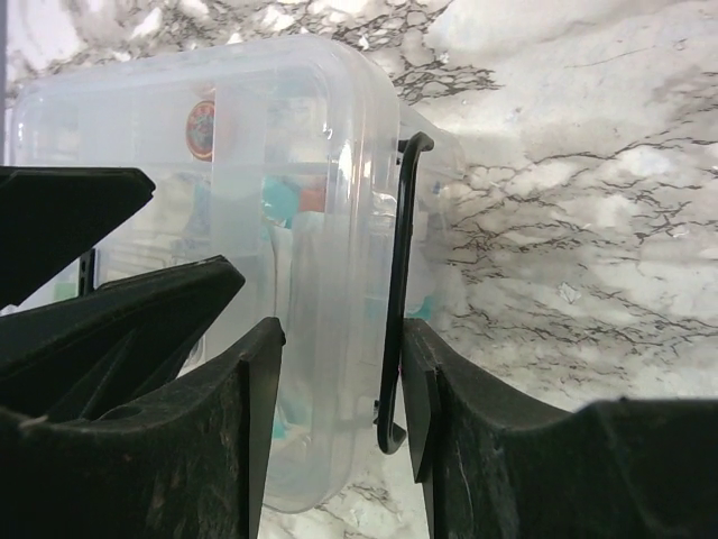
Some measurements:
Input: How far off is the point at column 666, row 274 from the point at column 470, row 455, in centimeters?
Output: 19.3 cm
Input: Would you say the point at column 330, row 284 is behind the point at column 666, row 274, depth-wise, from the camera's view?
Output: no
Input: depth of the point at column 470, row 455
I need it in centimeters.
Output: 6.5 cm
Input: What's the camera depth reading for the point at column 283, row 58, in centimeters?
Output: 14.4 cm
Input: the camera and the point at column 182, row 93 more than 30 cm apart?
Output: no
Input: Find the distance between the point at column 182, row 93 and the point at column 574, row 250. I need it in centimeters.
Output: 19.7 cm
Input: Can you tell if the point at column 601, row 439 is closer to the camera than the point at column 574, row 250?
Output: yes
